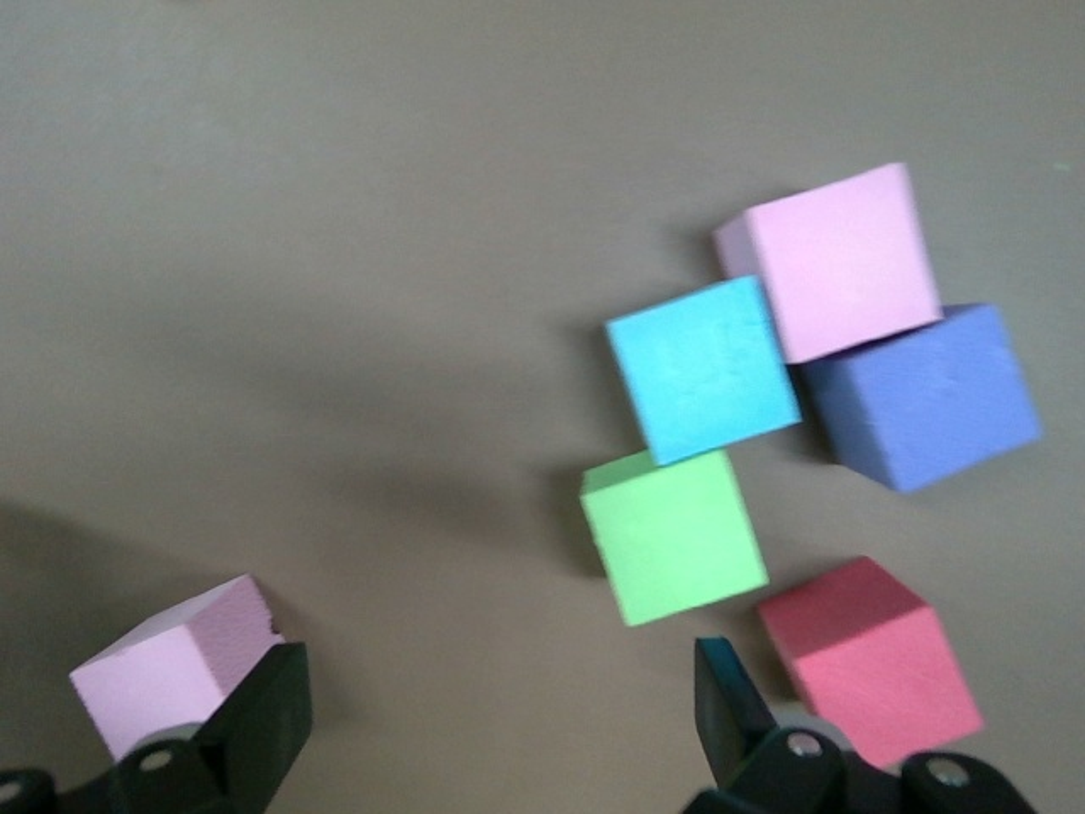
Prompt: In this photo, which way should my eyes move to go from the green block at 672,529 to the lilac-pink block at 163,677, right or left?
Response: left

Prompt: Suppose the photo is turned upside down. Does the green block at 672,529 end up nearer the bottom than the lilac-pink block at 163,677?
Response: yes

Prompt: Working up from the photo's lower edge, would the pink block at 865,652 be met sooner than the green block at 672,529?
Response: yes

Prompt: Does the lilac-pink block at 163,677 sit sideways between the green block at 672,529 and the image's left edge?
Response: yes

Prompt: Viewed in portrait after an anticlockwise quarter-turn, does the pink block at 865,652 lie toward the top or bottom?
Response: top

